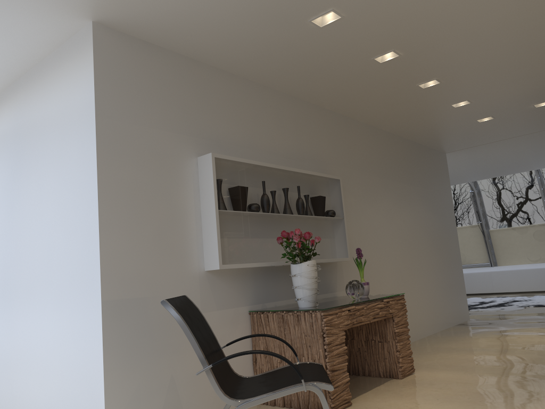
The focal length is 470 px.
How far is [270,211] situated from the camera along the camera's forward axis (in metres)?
4.19

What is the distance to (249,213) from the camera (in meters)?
3.98

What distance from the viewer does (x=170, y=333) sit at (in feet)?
11.1

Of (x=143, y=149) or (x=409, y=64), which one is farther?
(x=409, y=64)

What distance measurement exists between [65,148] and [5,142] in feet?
3.78

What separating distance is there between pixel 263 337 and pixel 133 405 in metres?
1.18

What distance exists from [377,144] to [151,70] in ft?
11.9

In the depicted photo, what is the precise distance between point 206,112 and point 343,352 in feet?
7.39

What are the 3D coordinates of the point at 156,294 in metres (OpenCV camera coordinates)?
(-0.82, 0.64, 3.35)

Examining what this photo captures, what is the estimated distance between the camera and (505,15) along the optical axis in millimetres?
3738

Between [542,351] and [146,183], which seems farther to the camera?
[542,351]

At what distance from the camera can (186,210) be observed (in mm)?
3676

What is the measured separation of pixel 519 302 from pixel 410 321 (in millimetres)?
4967

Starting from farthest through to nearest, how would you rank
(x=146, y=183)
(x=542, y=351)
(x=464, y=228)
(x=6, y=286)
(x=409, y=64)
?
(x=464, y=228), (x=542, y=351), (x=409, y=64), (x=6, y=286), (x=146, y=183)

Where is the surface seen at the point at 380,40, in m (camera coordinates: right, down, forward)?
(0.91, -1.38, 3.96)

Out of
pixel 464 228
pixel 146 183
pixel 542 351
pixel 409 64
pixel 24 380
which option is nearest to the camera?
pixel 146 183

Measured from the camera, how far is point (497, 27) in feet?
12.9

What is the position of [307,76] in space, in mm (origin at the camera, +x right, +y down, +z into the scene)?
(343, -1239, 4569)

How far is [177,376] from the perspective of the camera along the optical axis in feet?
11.1

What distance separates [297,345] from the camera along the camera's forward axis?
3.65m

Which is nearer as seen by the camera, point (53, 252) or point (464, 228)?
point (53, 252)

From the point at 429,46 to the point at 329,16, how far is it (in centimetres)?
116

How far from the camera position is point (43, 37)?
3462 mm
